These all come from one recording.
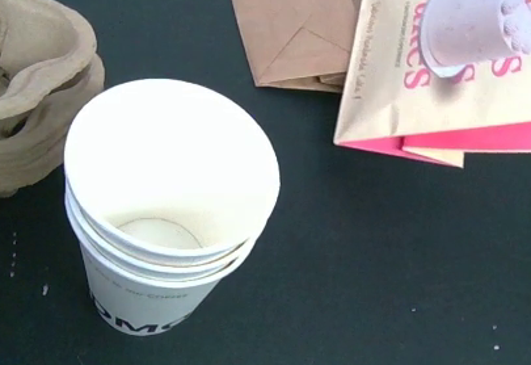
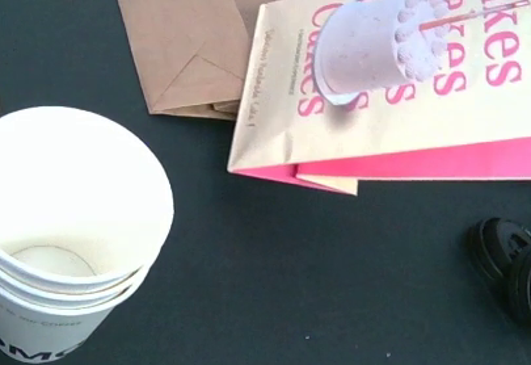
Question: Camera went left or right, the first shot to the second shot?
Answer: Right

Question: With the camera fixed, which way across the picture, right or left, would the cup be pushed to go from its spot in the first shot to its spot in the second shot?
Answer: Left

